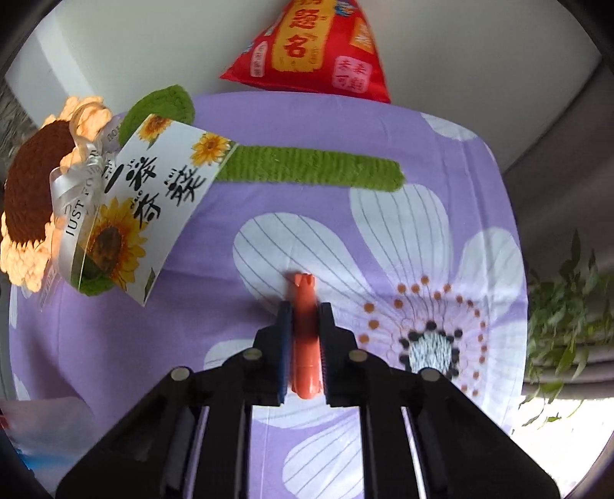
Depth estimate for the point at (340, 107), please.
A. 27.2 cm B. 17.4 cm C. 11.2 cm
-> B
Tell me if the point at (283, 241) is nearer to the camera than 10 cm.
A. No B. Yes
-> A
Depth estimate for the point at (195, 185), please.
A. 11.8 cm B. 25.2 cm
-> A
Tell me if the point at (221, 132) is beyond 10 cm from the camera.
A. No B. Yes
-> B
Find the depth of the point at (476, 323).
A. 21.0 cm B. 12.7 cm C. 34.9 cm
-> B
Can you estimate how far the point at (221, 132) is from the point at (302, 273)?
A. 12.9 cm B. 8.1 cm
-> A
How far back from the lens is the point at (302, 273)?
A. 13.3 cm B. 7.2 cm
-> A
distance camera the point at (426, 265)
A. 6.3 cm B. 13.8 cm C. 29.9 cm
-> B
